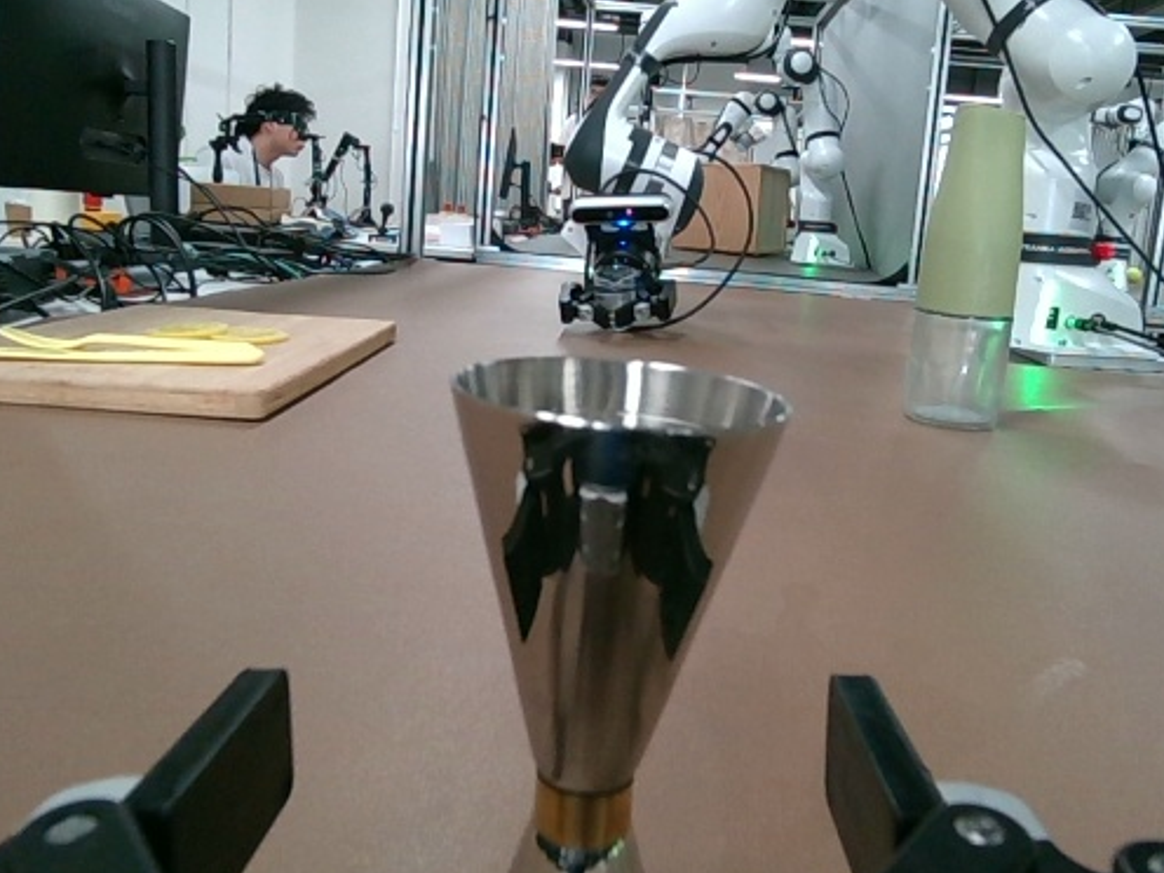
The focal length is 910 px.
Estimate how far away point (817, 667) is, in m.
0.285
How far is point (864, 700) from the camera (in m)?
0.137
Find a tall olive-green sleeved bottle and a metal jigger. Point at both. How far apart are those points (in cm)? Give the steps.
Tall olive-green sleeved bottle: at (975, 231), depth: about 65.4 cm
Metal jigger: at (616, 468), depth: about 12.1 cm
Difference across the image: about 27.5 cm
Depth difference = 65.4 - 12.1 = 53.3 cm
Total distance = sqrt(difference across the image^2 + depth difference^2) = sqrt(27.5^2 + 53.3^2) = 60.0 cm
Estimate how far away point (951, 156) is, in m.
0.673
